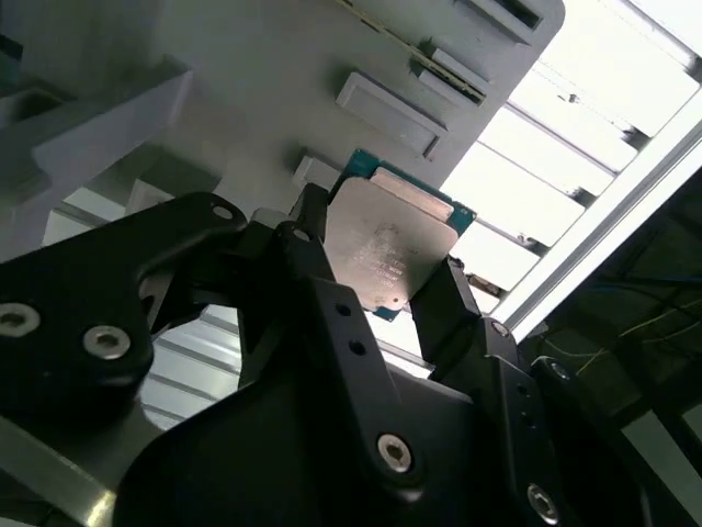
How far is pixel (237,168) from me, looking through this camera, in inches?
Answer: Roughly 9.5 inches.
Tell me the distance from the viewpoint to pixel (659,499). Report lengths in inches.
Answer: Roughly 3.2 inches.
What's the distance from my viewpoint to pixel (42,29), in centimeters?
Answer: Roughly 20.6 centimeters.
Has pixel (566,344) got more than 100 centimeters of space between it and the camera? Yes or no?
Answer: Yes.
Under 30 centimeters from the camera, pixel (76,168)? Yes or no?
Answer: Yes.
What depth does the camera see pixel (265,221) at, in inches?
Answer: Roughly 4.7 inches.
